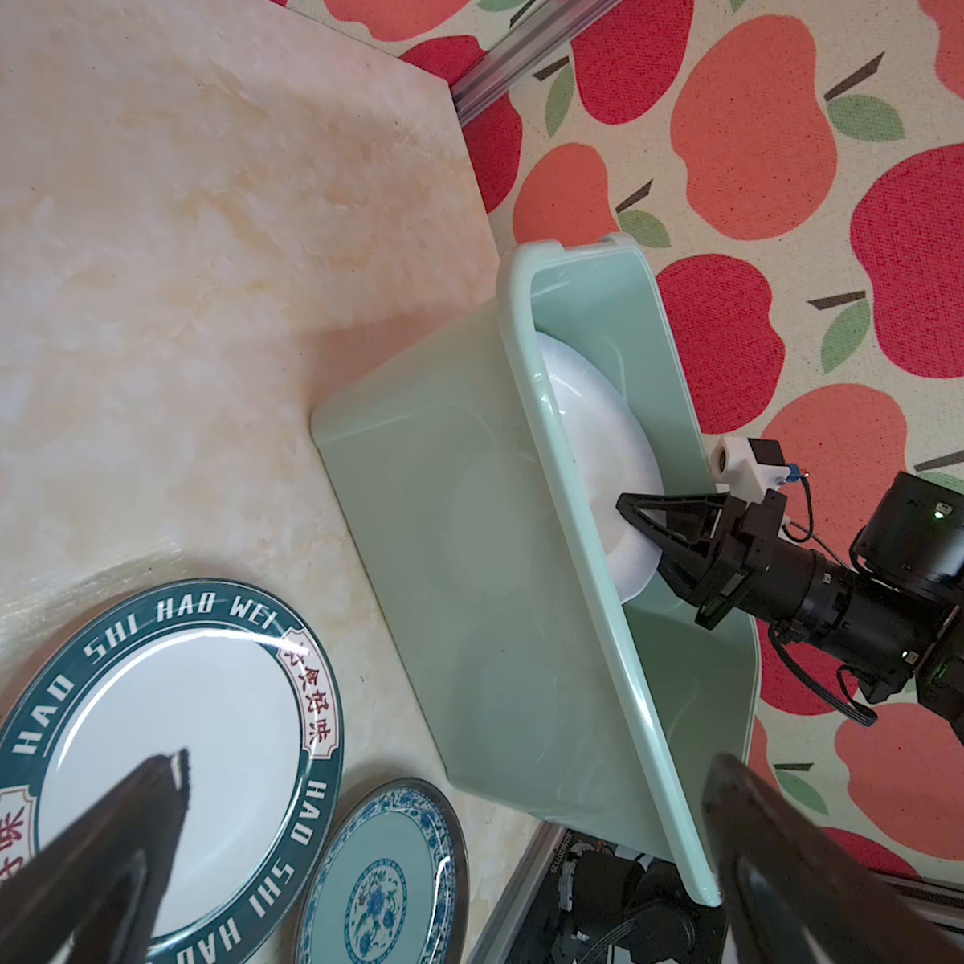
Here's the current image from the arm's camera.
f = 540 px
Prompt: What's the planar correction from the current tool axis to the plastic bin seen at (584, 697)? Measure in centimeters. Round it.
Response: Right by 8 cm / down by 15 cm.

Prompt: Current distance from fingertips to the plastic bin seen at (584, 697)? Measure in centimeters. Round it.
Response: 23 cm.

